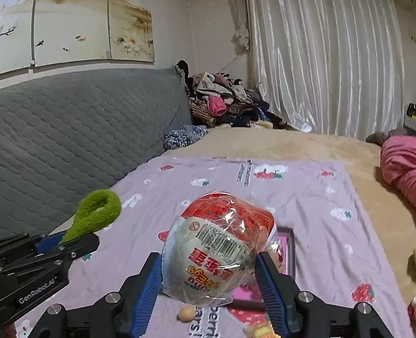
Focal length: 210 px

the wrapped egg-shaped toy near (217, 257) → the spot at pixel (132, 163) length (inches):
43.2
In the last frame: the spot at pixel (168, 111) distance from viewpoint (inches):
59.0
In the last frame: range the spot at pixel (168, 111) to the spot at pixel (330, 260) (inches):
55.1
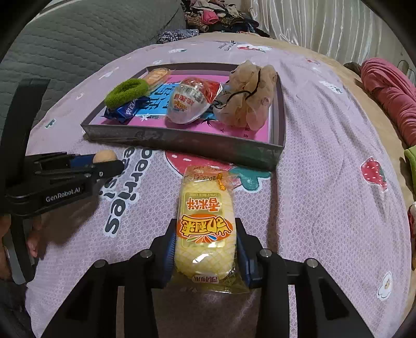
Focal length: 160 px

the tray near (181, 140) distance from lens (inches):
6.5
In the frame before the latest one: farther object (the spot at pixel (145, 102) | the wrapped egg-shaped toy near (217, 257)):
spot at pixel (145, 102)
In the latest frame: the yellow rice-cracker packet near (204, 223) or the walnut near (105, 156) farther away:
walnut
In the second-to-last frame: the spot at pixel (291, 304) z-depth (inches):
2.4
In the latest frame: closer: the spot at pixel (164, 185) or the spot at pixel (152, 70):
spot at pixel (164, 185)
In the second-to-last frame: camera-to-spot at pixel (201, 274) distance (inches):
3.6
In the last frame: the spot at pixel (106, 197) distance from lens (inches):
5.8
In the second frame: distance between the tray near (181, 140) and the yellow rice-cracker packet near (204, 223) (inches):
4.1
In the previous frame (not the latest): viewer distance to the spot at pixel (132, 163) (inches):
43.4
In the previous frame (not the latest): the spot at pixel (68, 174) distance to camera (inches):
28.0
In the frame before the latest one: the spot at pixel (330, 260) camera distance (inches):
15.7
